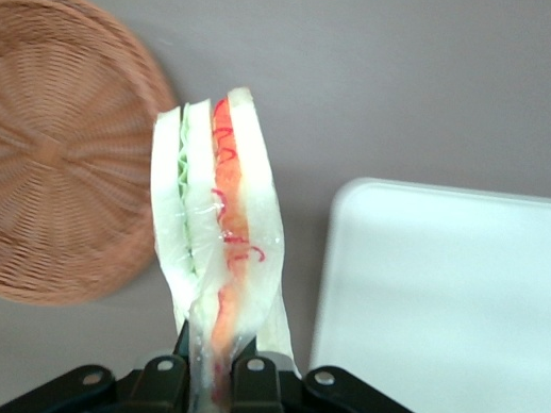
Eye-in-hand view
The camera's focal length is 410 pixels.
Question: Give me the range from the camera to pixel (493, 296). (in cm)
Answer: 42.6 cm

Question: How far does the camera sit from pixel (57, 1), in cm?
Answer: 34.0 cm

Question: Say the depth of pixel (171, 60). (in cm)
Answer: 39.7 cm

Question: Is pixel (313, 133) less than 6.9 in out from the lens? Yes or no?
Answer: no

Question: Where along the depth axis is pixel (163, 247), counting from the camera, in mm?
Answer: 159 mm

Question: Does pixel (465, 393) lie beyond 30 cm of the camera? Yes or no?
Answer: yes

